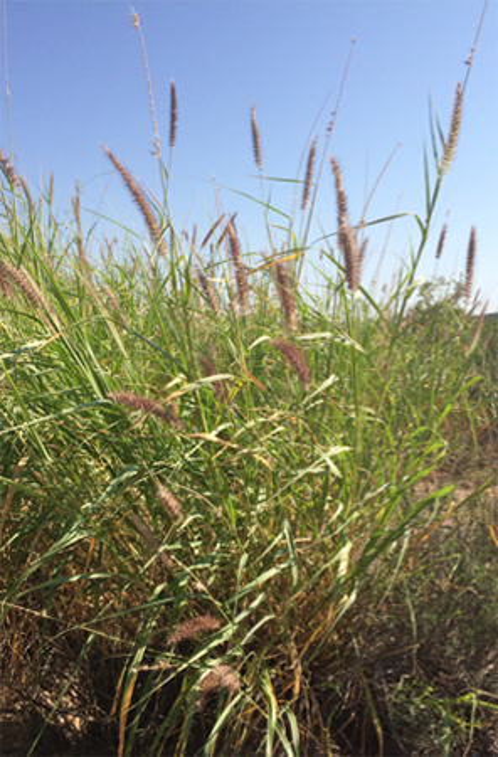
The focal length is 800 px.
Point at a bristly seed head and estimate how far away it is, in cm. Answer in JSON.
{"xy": [140, 202], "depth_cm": 71.6}
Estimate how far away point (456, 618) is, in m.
0.719
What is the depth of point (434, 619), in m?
0.703
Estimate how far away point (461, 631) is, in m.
0.707
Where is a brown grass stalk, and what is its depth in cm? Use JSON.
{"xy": [148, 84], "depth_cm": 63.0}
